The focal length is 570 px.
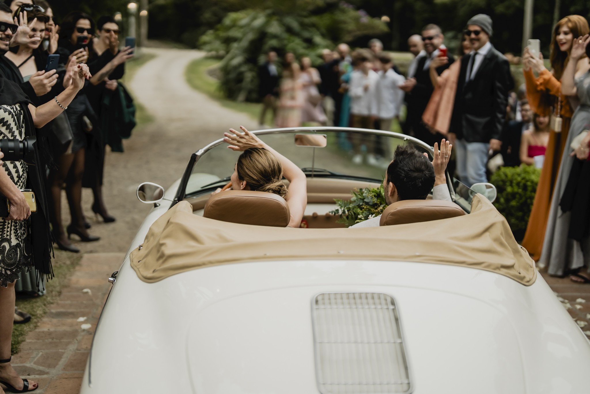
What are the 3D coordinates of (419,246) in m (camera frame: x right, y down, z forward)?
(0.52, 0.21, 2.36)

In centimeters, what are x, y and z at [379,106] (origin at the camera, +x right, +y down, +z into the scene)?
(161, -171, 1080)

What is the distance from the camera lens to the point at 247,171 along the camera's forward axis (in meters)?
3.00

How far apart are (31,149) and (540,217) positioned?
456cm

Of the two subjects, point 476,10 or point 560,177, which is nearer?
point 560,177

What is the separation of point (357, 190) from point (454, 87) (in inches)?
130

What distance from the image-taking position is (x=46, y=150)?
11.4ft

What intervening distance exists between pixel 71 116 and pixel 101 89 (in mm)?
897

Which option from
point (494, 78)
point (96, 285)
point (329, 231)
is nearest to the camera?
point (329, 231)

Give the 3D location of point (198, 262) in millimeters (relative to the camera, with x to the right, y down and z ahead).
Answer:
(-389, 263, 2303)

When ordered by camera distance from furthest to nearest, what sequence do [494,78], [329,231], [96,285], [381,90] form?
[381,90], [494,78], [96,285], [329,231]

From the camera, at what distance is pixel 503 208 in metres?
6.27

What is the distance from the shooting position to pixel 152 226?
281 cm

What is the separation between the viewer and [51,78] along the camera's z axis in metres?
3.43

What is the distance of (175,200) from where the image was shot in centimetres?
374

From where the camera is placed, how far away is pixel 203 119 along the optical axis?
16953mm

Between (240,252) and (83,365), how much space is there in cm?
182

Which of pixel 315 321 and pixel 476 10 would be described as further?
pixel 476 10

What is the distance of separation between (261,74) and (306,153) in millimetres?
11074

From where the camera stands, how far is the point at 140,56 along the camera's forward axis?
30.8m

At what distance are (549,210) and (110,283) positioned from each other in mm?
4056

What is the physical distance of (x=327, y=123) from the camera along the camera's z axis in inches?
583

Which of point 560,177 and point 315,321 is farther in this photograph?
point 560,177
